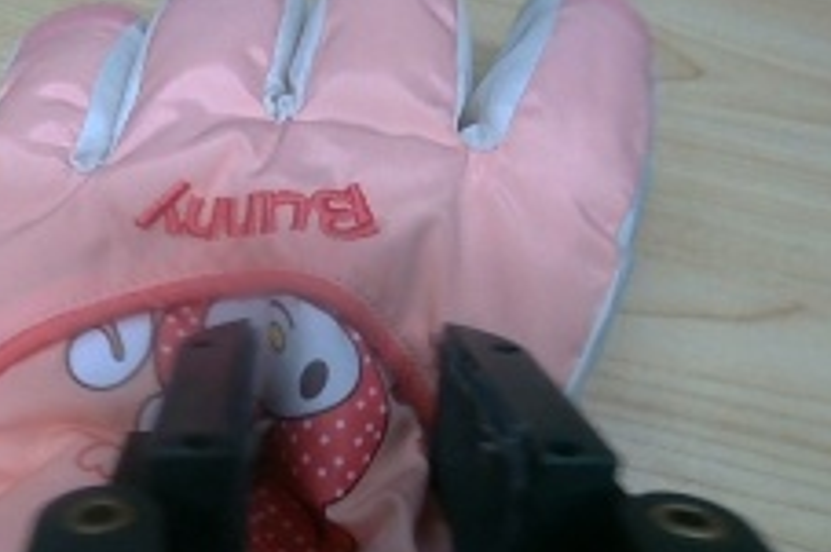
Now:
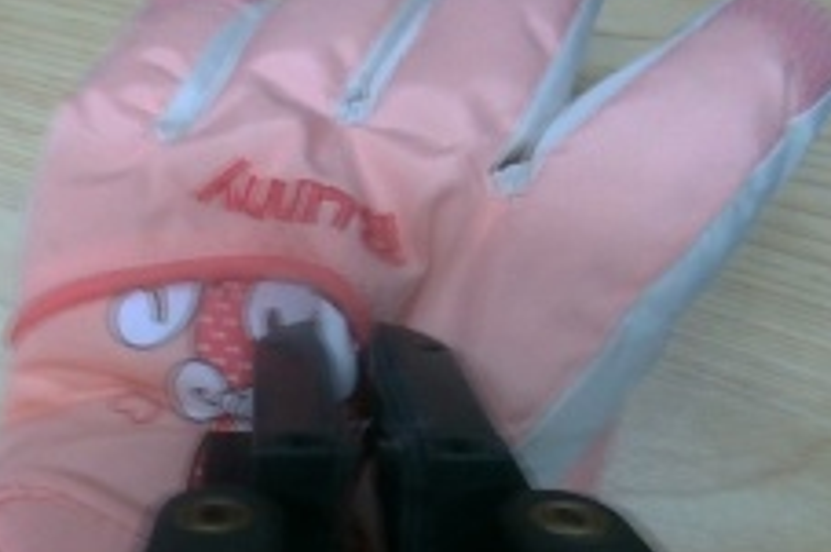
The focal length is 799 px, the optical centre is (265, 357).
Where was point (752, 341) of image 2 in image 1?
out of view
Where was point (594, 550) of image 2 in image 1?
on the gripper
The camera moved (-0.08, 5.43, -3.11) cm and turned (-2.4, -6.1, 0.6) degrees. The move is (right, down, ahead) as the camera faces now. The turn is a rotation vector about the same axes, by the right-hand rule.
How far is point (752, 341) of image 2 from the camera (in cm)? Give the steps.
Same point in image 1: out of view, so can't triangulate
Depth by eye ≈ 14.2 cm
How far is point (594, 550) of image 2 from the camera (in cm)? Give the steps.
Same point in image 1: it moves with the camera, so can't triangulate
Depth by eye ≈ 6.5 cm
